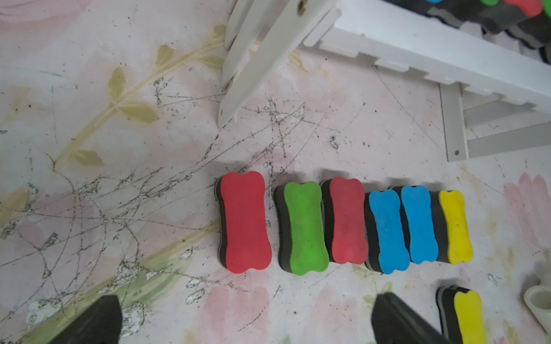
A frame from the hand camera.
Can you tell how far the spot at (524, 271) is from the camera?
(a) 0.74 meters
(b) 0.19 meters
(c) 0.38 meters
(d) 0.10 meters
(c)

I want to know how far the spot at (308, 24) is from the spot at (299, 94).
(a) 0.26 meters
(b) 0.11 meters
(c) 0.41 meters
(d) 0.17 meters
(d)

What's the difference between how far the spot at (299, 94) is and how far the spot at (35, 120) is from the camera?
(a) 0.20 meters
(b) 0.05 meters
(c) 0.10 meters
(c)

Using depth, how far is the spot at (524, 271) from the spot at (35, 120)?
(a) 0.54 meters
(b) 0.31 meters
(a)

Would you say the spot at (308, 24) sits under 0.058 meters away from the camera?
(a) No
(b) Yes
(a)

